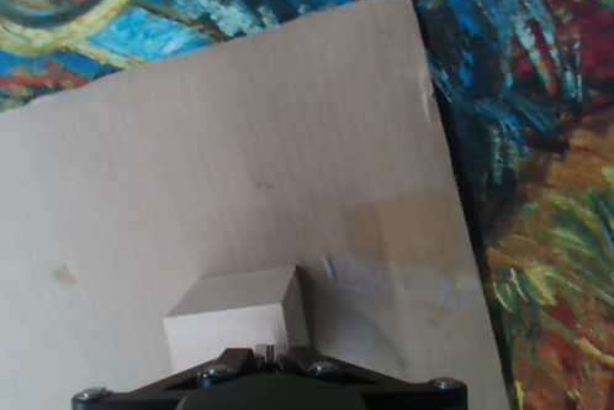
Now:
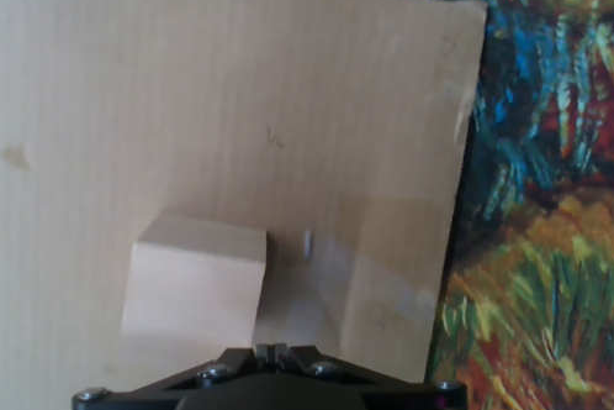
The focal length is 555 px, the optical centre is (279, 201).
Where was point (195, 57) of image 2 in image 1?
[169, 139]
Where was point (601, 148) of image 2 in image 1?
[590, 69]
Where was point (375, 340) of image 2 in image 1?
[432, 339]
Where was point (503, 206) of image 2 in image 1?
[511, 165]
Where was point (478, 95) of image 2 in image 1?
[436, 69]
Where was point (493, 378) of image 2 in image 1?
[579, 341]
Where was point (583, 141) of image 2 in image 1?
[568, 70]
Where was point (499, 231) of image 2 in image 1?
[518, 191]
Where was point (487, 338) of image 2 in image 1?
[553, 303]
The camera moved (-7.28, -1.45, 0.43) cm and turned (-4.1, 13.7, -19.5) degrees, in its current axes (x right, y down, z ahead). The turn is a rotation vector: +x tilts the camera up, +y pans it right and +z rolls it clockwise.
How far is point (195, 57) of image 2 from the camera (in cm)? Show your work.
Same point in image 1: (169, 139)
Lens distortion: small
Without the rotation = (169, 139) rotated by (4.1, -13.7, 19.5) degrees = (59, 33)
Parallax in x = 59 - 195 = -136 px
Pixels from centre = 59 - 279 = -220 px
Depth = (focal length × move right - pixels from centre × move ahead) / parallax = (555 × (-7.28) - (-220) × 0.43) / (-136) = (-4040.4 - (-94.6)) / (-136) = -3945.8 / (-136) = 29.0 cm
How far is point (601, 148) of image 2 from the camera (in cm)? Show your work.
Same point in image 1: (590, 69)
Lens distortion: small
Without the rotation = (590, 69) rotated by (4.1, -13.7, 19.5) degrees = (467, 124)
Parallax in x = 467 - 601 = -134 px
Pixels from centre = 467 - 279 = 188 px
Depth = (focal length × move right - pixels from centre × move ahead) / parallax = (555 × (-7.28) - 188 × 0.43) / (-134) = (-4040.4 - 80.84) / (-134) = -4121.24 / (-134) = 30.8 cm
